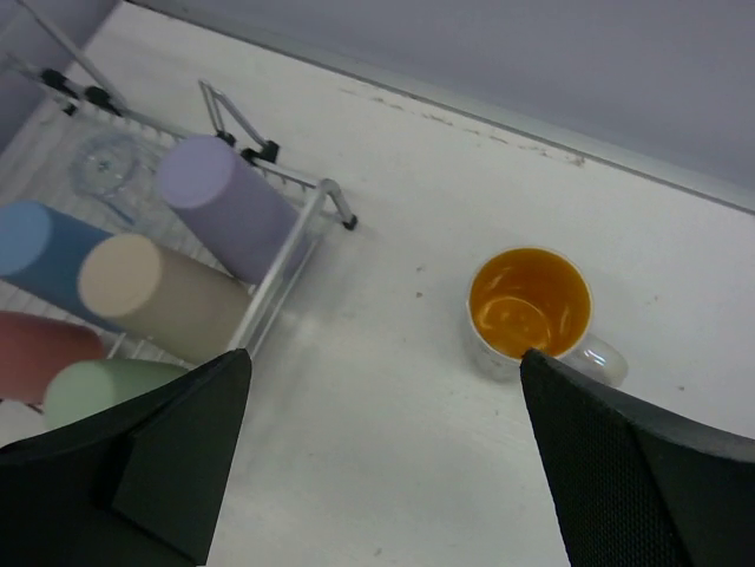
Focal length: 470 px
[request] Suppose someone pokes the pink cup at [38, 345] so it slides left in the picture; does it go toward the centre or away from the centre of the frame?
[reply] away from the centre
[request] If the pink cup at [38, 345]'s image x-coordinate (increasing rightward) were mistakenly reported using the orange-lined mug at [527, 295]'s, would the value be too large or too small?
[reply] too large
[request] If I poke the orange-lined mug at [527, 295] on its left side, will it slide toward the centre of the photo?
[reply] no
